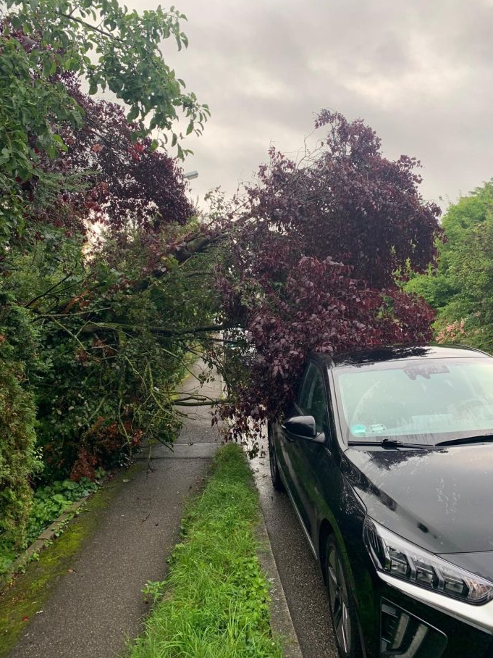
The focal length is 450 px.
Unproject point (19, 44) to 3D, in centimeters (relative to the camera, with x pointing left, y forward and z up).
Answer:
(166, 329, 208)

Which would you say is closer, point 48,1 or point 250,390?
point 48,1

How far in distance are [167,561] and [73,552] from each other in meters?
0.95

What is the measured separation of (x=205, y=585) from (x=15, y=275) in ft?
14.8

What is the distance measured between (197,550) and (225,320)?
3.21 metres

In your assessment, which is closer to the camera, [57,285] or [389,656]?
[389,656]

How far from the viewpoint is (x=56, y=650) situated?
2841 millimetres

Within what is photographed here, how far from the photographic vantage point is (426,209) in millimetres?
6145

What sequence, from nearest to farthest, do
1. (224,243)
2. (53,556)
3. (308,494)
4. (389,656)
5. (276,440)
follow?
(389,656) < (308,494) < (53,556) < (276,440) < (224,243)

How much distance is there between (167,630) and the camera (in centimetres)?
267

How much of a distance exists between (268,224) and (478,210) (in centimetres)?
2525

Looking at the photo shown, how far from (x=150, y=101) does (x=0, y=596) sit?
4.47m

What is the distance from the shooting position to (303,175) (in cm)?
617

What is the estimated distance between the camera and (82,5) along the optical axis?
13.7 feet

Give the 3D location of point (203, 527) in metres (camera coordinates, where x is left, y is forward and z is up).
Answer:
(0.40, 4.19, -1.84)

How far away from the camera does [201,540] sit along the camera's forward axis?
12.6ft

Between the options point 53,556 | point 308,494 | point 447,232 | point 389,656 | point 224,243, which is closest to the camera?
point 389,656

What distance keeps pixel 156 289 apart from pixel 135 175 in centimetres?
181

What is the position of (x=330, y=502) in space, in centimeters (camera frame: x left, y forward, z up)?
(-48, 260, -100)

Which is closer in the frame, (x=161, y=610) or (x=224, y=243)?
(x=161, y=610)

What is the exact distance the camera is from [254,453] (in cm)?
628

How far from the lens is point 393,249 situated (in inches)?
262

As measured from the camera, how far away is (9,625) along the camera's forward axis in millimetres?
3127
